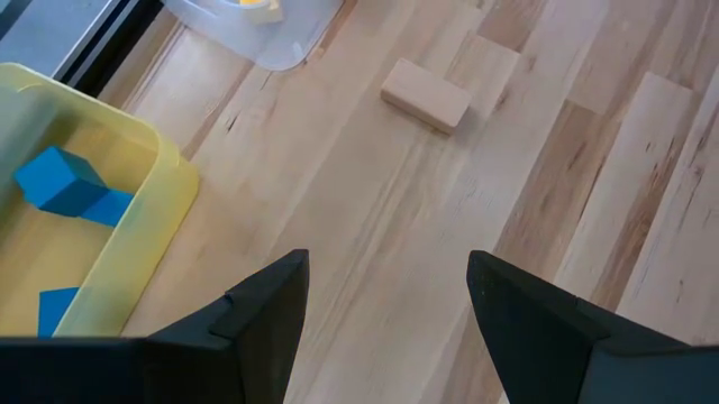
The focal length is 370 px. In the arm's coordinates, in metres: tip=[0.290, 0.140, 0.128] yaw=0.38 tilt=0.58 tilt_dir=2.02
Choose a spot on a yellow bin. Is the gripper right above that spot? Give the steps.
Yellow bin: pixel (63, 251)
Where the gripper would land: (387, 281)
Gap right in the picture ≈ -0.230 m
Gap up in the picture ≈ 0.021 m
Picture right, in the arm's axes = (cos(yaw), sin(yaw)) = (cos(0.38), sin(0.38)) = (0.929, 0.371)
Picture up, in the arm's axes = (-sin(yaw), cos(yaw)) = (-0.371, 0.929)
Move = gap right · picture right + gap up · picture up = -0.230 · (0.929, 0.371) + 0.021 · (-0.371, 0.929) = (-0.221, -0.066) m
Target = tip + move = (0.290, 0.140) + (-0.221, -0.066) = (0.069, 0.074) m
Distance to move = √((-0.221)² + (-0.066)²) = 0.231 m
Lined up (within 0.02 m)? 0.231 ≥ 0.02, so no
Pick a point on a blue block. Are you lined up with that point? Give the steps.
Blue block: pixel (63, 186)
Where the gripper would land: (387, 281)
Gap right in the picture ≈ -0.195 m
Gap up in the picture ≈ 0.055 m
Picture right, in the arm's axes = (cos(yaw), sin(yaw)) = (cos(0.38), sin(0.38)) = (0.929, 0.371)
Picture up, in the arm's axes = (-sin(yaw), cos(yaw)) = (-0.371, 0.929)
Move = gap right · picture right + gap up · picture up = -0.195 · (0.929, 0.371) + 0.055 · (-0.371, 0.929) = (-0.202, -0.021) m
Target = tip + move = (0.290, 0.140) + (-0.202, -0.021) = (0.088, 0.119) m
Distance to move = √((-0.202)² + (-0.021)²) = 0.203 m
Lined up (within 0.02 m)? 0.203 ≥ 0.02, so no
